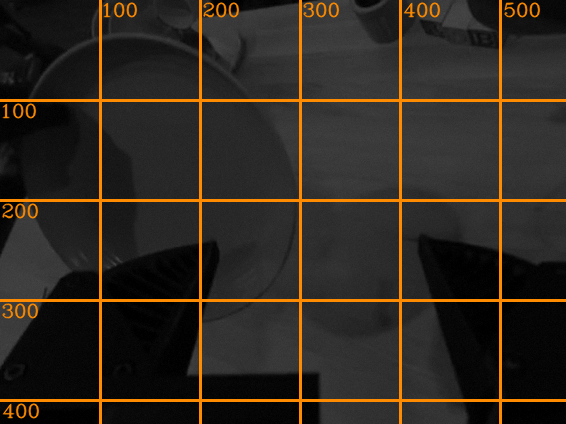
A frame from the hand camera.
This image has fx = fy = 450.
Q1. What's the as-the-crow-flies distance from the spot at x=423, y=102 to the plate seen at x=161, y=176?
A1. 328 millimetres

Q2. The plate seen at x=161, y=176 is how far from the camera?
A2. 281 millimetres

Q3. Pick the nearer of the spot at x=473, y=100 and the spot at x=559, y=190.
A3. the spot at x=559, y=190

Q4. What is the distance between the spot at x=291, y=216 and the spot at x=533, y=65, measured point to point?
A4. 345 millimetres

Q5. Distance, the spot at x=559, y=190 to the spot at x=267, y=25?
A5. 483 millimetres

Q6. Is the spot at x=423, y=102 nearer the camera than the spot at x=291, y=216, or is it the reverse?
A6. the spot at x=291, y=216

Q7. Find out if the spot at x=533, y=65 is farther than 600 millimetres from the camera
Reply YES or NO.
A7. NO

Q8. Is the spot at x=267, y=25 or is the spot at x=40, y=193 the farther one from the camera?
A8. the spot at x=267, y=25

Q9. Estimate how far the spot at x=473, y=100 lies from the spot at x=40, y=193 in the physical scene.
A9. 403 millimetres

